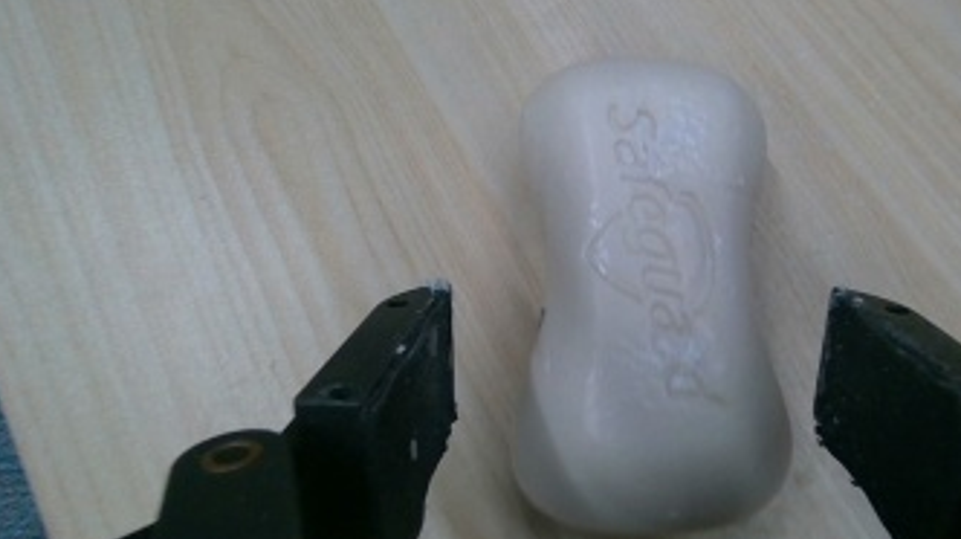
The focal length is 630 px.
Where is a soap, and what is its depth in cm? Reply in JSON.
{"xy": [649, 453], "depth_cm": 10.6}
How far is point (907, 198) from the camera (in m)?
0.15
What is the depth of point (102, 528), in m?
0.12
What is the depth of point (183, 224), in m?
0.14
